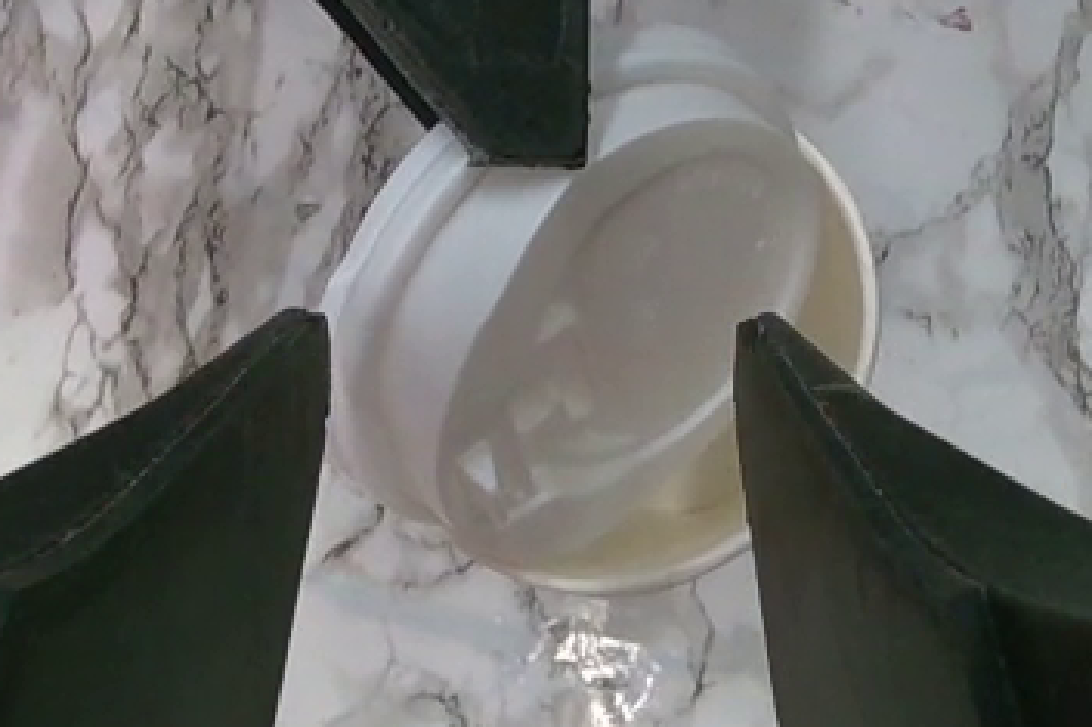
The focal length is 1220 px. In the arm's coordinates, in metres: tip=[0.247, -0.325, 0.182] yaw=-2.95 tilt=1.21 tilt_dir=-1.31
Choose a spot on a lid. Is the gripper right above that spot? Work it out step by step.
Lid: at (533, 326)
Where the gripper would land: (570, 383)
Error right in the picture ≈ -0.005 m
Error up in the picture ≈ 0.007 m
Picture right, in the arm's axes = (cos(yaw), sin(yaw)) = (cos(-2.95), sin(-2.95)) = (-0.982, -0.190)
Picture up, in the arm's axes = (-sin(yaw), cos(yaw)) = (0.190, -0.982)
Move = error right * picture right + error up * picture up = -0.005 * (-0.982, -0.190) + 0.007 * (0.190, -0.982) = (0.006, -0.006) m
New position = tip + move = (0.247, -0.325) + (0.006, -0.006) = (0.253, -0.331) m
Distance to move = sqrt(0.006^2 + (-0.006)^2) = 0.008 m
Lined up (within 0.02 m)? 0.008 < 0.02, so yes
